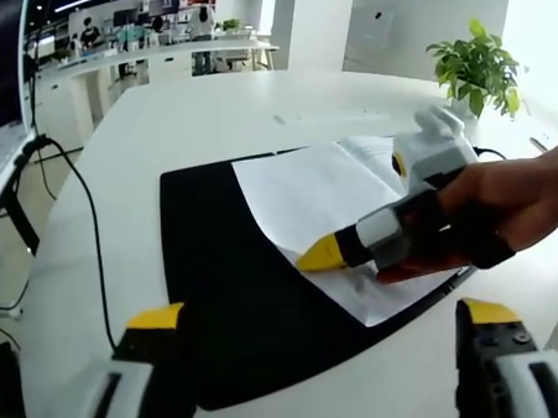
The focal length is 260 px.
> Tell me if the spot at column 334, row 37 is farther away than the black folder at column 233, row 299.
yes
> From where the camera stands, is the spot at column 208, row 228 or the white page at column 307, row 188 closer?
the spot at column 208, row 228
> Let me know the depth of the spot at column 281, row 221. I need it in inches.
11.5 in
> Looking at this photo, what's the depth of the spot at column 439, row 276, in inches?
8.8 in
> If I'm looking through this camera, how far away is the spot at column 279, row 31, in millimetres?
2512 mm
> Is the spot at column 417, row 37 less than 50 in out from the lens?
no
